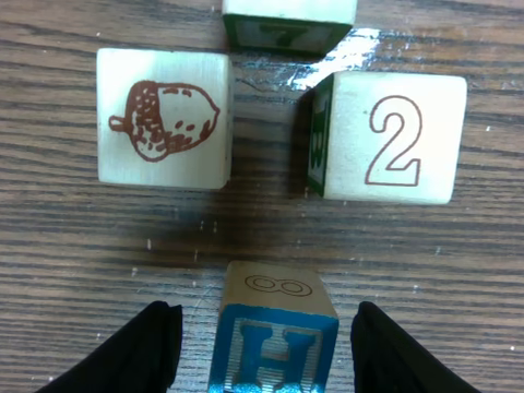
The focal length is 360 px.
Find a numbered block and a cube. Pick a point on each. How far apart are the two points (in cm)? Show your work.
Numbered block: pixel (278, 318), depth: about 8.5 cm
Cube: pixel (388, 120), depth: about 7.9 cm
Gap in the image plane: about 5.2 cm
Depth gap = 8.5 - 7.9 = 0.6 cm
Straight-line distance = sqrt(gap in the image plane^2 + depth gap^2) = sqrt(5.2^2 + 0.6^2) = 5.2 cm
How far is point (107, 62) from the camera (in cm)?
7.7
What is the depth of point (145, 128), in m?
0.080
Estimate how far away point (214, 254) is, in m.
0.116
